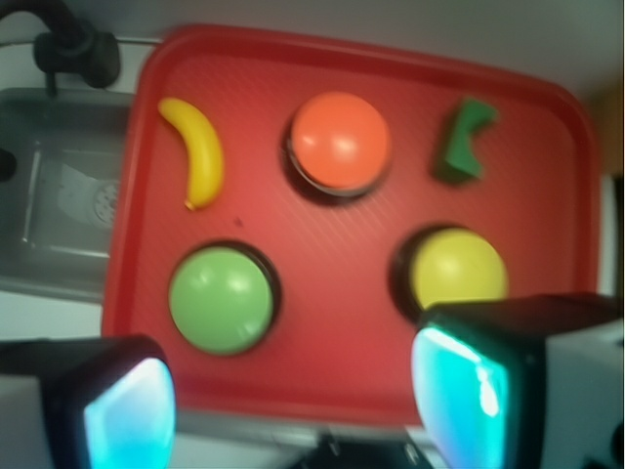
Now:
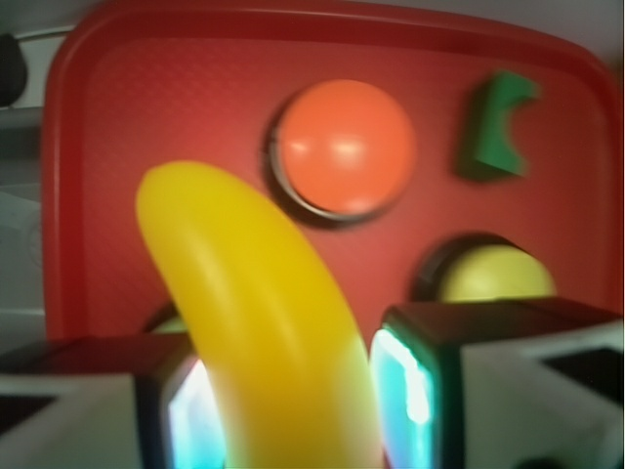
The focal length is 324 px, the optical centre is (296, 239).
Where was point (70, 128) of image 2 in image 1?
[150, 110]
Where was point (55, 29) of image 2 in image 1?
[146, 39]
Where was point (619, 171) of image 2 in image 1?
[583, 191]
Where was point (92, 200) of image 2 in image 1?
[156, 163]
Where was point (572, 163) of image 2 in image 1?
[537, 180]
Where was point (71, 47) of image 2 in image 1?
[158, 54]
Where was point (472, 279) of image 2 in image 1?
[435, 255]
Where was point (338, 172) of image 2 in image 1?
[336, 158]
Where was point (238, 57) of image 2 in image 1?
[276, 74]
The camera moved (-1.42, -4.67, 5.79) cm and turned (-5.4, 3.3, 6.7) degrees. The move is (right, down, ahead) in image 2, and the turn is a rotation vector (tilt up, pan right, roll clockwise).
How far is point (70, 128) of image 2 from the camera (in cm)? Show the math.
In image 1: (150, 110)
Lens distortion: too large to triangulate
Depth: about 17.3 cm
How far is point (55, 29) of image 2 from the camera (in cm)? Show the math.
In image 1: (146, 39)
Lens distortion: too large to triangulate
Depth: about 17.7 cm
